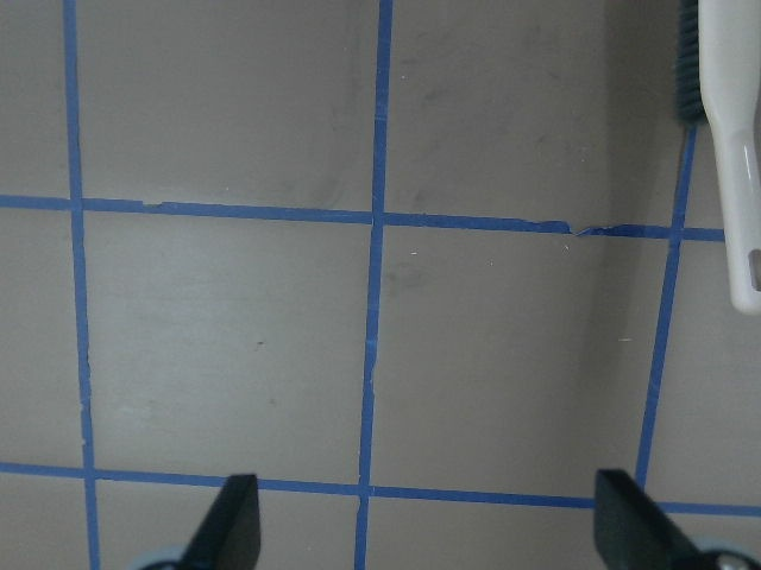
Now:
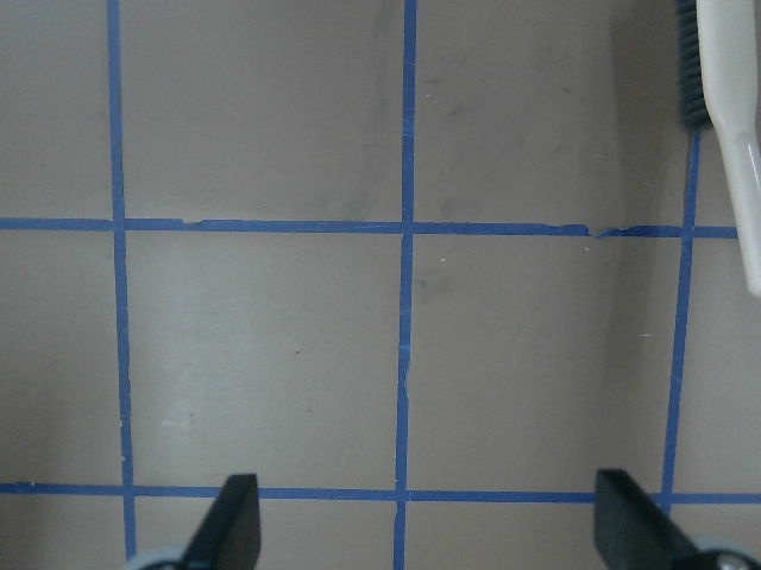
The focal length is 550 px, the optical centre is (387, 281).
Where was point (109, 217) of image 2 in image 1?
[67, 196]
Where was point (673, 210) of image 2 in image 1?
[662, 210]
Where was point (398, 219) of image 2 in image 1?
[368, 208]
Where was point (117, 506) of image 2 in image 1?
[78, 488]
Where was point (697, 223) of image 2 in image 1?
[686, 224]
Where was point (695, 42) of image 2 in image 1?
[695, 28]
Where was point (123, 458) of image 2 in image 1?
[83, 442]
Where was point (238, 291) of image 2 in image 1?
[200, 278]
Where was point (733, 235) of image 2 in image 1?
[722, 239]
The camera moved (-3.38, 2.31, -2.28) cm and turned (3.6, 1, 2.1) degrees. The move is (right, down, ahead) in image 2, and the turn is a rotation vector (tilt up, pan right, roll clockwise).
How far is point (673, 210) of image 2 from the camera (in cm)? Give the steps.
Same point in image 1: (662, 210)
Lens distortion: small
With the camera's turn undone = (662, 210) rotated by (-3.6, -1, -2.1) degrees = (646, 236)
Shift in x = 646 - 673 = -27 px
Pixels from centre = 646 - 387 = 259 px
Depth = (focal length * move right - pixels from centre * move ahead) / shift = (550 * (-3.38) - 259 * (-2.28)) / (-27) = (-1859 - (-590.52)) / (-27) = -1268.48 / (-27) = 47.0 cm
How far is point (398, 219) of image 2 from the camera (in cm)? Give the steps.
Same point in image 1: (368, 208)
Lens distortion: small
With the camera's turn undone = (368, 208) rotated by (-3.6, -1, -2.1) degrees = (357, 244)
Shift in x = 357 - 398 = -41 px
Pixels from centre = 357 - 387 = -30 px
Depth = (focal length * move right - pixels from centre * move ahead) / shift = (550 * (-3.38) - (-30) * (-2.28)) / (-41) = (-1859 - 68.4) / (-41) = -1927.4 / (-41) = 47.0 cm
